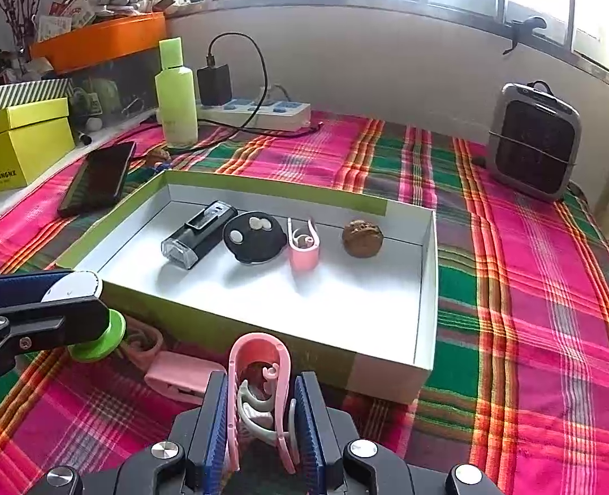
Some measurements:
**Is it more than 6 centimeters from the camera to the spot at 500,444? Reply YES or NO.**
YES

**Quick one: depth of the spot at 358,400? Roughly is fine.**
Depth: 17 centimeters.

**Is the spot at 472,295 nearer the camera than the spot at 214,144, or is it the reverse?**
The closer one is the spot at 472,295.

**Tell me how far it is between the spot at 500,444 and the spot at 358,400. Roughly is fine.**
About 9 centimeters, straight-line.

